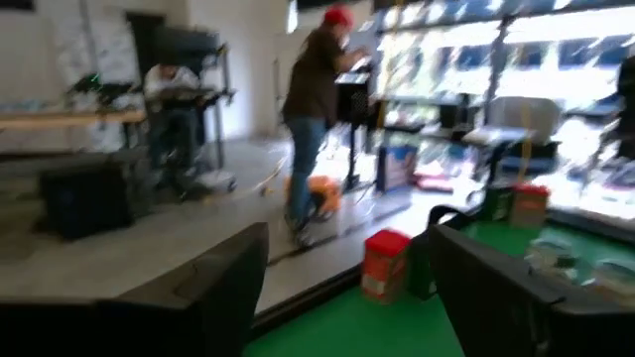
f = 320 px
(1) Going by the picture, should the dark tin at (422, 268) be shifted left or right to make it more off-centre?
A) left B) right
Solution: B) right
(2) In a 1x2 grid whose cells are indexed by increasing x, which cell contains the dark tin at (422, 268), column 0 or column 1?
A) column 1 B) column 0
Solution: A) column 1
